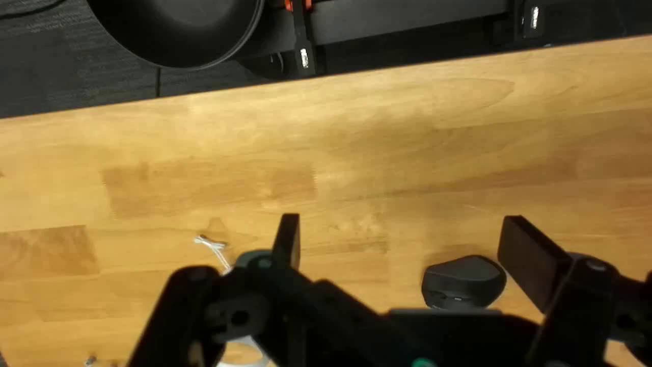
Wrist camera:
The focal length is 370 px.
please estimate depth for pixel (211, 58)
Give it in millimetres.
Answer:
The camera is 514 millimetres from pixel (211, 58).
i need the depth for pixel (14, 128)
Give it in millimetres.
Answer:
That's 466 millimetres.
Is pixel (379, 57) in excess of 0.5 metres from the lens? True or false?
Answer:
true
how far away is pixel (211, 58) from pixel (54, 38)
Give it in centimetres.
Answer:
About 122.9 centimetres apart.
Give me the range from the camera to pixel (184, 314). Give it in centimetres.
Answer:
9.1 centimetres, roughly.
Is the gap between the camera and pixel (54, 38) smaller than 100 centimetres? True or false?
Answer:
false
